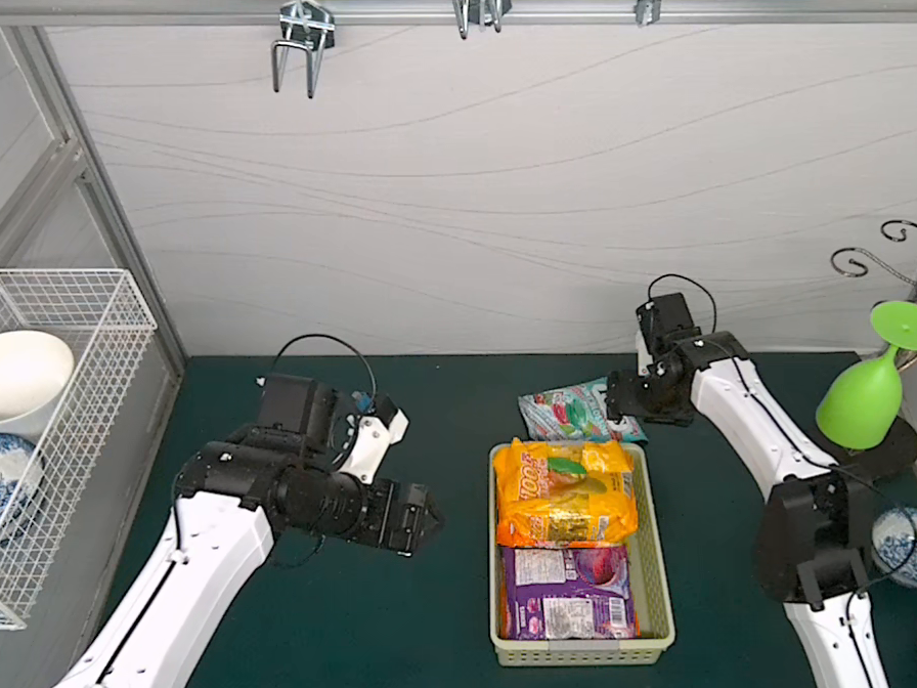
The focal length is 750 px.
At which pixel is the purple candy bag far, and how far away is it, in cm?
(549, 592), 89.4 cm
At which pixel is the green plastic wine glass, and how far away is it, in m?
(857, 410), 0.890 m
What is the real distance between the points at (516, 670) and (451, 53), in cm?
74.2
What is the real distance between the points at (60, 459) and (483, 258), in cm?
65.4
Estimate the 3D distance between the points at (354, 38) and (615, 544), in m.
0.688
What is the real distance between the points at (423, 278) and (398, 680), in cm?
57.9
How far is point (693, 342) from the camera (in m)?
0.841
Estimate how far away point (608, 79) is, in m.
0.914
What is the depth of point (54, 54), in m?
0.885
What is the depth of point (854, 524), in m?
0.693
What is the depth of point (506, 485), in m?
0.948
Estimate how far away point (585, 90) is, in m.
0.929
